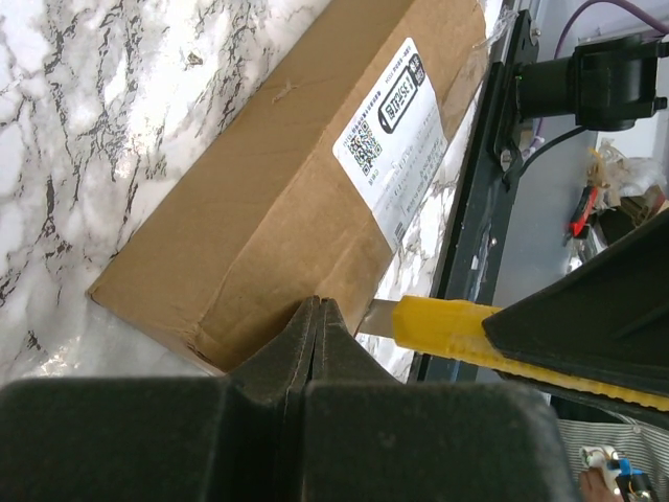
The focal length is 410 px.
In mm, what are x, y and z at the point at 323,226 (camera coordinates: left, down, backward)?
(5, -11, -150)

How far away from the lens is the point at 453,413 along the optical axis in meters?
0.03

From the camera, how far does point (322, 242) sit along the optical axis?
0.494 ft

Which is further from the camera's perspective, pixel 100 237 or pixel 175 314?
pixel 100 237

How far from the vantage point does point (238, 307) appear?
0.12 meters

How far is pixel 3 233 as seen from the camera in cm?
13.7

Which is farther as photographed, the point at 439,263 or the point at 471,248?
the point at 471,248

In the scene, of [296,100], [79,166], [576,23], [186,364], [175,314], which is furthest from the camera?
[576,23]

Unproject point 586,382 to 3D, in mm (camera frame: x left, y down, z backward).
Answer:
(-75, 38, -122)

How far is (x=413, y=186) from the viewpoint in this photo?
193mm

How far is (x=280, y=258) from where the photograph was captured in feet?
0.45

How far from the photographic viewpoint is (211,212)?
0.15 m

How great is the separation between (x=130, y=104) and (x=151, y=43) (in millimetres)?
28

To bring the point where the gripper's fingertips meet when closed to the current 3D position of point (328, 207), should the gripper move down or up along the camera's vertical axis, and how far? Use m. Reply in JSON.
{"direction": "up", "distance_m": 0.037}

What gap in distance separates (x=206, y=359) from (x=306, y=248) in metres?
0.05

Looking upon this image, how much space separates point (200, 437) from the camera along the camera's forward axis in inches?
1.30

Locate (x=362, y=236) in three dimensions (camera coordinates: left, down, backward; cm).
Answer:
(-1.0, -0.8, -16.8)

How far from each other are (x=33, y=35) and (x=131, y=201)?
0.06 meters

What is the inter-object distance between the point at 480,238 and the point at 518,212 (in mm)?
136

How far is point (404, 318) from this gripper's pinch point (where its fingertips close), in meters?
0.04

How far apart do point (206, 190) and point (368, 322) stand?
8.5 cm

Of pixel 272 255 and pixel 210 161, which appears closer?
pixel 272 255

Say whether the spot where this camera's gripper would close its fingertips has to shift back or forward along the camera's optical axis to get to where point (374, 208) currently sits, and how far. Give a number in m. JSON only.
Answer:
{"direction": "forward", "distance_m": 0.023}

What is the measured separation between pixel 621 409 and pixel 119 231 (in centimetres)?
18.9

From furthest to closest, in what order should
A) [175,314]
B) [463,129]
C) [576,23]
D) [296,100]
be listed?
[576,23] → [463,129] → [296,100] → [175,314]

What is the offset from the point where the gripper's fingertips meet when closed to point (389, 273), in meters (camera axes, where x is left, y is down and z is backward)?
(-0.047, -0.005, -0.175)

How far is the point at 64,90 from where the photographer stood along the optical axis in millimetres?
146
